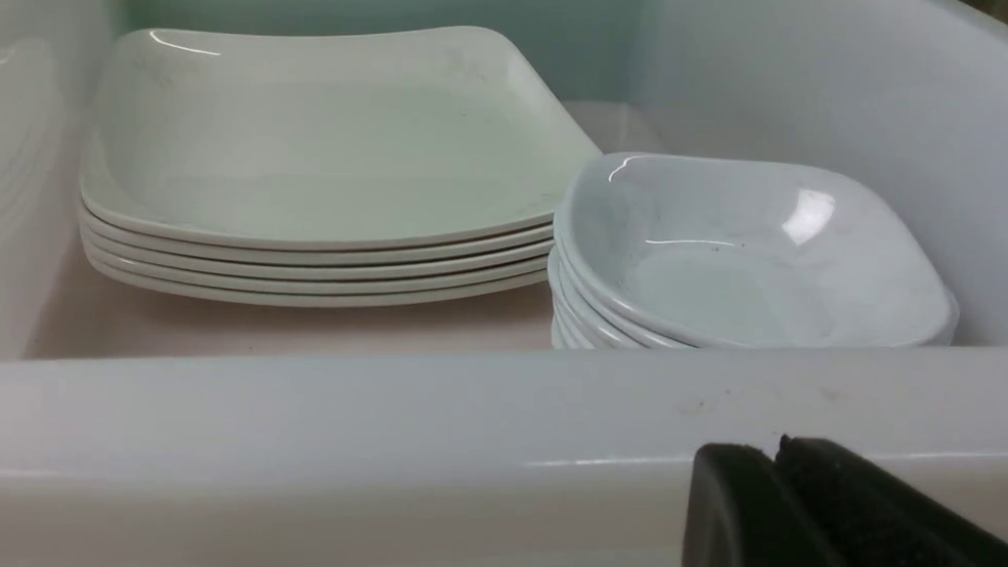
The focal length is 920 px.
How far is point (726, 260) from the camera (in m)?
0.344
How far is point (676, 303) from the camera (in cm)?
32.4
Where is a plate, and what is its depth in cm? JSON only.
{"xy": [393, 138], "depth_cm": 46.8}
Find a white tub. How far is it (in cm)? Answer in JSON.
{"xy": [343, 489], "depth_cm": 12.5}
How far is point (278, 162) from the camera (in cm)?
44.4
